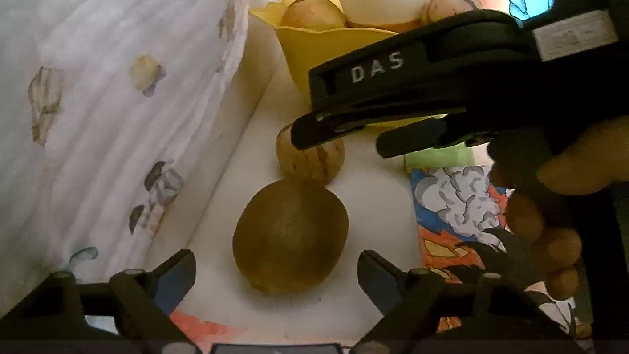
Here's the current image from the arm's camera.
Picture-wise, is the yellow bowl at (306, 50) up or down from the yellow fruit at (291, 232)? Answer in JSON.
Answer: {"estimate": "up"}
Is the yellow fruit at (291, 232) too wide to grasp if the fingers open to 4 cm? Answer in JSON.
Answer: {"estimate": true}
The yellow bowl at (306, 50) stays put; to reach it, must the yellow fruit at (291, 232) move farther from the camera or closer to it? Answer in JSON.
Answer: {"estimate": "farther"}
